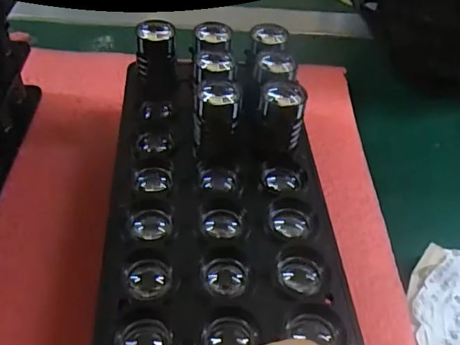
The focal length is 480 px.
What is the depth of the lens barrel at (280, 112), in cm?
24.0
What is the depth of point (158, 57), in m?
0.256
